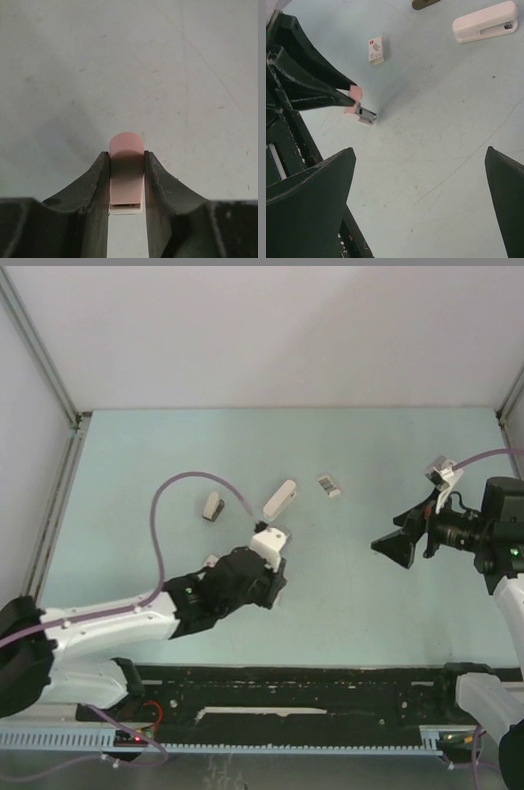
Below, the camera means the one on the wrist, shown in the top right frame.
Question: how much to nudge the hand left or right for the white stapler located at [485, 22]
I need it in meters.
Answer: 0.107 right

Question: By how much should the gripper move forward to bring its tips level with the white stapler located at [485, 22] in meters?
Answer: 0.290

